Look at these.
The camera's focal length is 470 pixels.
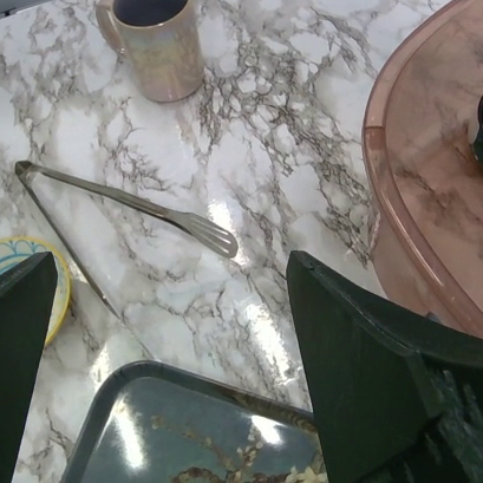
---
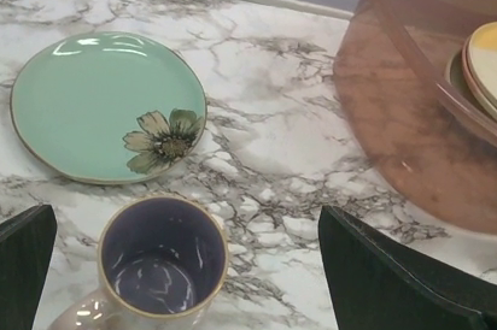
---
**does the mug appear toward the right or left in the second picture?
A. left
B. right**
A

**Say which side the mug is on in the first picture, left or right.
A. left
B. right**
A

